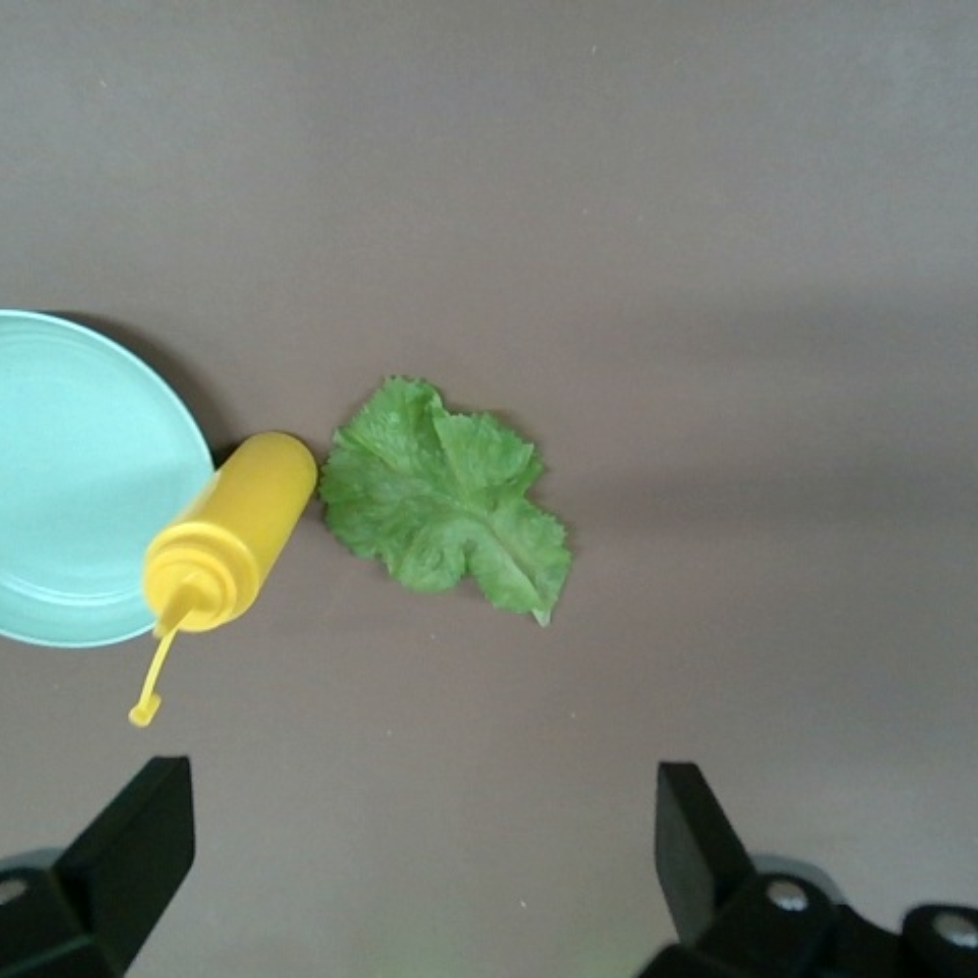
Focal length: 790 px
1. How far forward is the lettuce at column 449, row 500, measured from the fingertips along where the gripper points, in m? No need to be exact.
0.29 meters
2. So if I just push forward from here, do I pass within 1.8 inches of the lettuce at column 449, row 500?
yes
